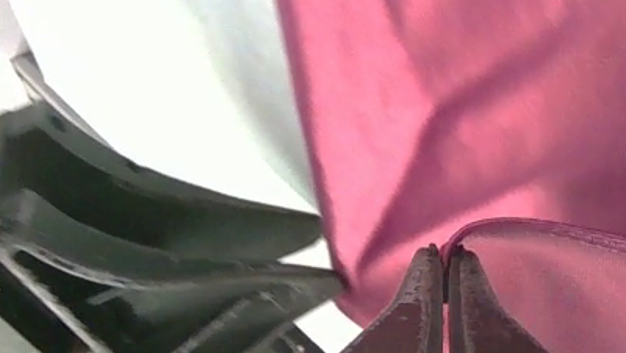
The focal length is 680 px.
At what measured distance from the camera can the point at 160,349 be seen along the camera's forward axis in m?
0.257

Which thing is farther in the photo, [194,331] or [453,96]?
[194,331]

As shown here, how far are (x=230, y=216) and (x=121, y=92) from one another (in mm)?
209

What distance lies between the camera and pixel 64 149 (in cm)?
25.5

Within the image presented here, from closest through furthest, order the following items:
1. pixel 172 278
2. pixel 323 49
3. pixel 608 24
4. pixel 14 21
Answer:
pixel 608 24 → pixel 323 49 → pixel 172 278 → pixel 14 21

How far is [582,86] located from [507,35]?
0.076ft

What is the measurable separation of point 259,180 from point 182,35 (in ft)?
0.254

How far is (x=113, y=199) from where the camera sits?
26.6cm

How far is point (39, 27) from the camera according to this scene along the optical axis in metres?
0.536

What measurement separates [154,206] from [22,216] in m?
0.060

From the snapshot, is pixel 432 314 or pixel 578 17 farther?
pixel 578 17

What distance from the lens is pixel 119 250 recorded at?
23.7 centimetres

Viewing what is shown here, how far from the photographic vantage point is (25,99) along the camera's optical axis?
0.721 meters

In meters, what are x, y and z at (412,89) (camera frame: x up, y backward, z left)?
(0.025, -0.195, -0.029)

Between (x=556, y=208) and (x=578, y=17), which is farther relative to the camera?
(x=556, y=208)

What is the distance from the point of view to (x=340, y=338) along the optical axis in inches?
14.89

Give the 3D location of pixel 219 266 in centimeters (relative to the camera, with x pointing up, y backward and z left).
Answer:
(-3.2, -25.2, 3.2)

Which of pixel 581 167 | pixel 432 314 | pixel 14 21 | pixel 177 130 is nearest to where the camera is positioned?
pixel 432 314

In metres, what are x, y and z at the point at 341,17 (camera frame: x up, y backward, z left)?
(0.045, -0.196, -0.009)

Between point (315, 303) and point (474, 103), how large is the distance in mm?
126

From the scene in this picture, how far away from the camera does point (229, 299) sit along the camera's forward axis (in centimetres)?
25.9

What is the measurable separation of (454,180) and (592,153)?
54 mm

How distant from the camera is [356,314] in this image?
278 millimetres
